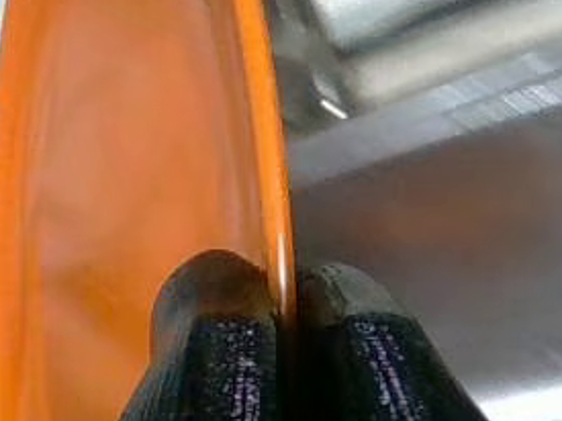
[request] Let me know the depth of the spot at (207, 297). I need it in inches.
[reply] 3
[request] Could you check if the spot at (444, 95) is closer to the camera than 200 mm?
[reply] no
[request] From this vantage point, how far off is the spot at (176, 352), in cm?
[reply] 7
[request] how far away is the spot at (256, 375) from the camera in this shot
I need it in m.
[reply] 0.07
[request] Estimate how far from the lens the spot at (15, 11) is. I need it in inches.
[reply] 8
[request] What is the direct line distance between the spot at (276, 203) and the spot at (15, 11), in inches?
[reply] 6
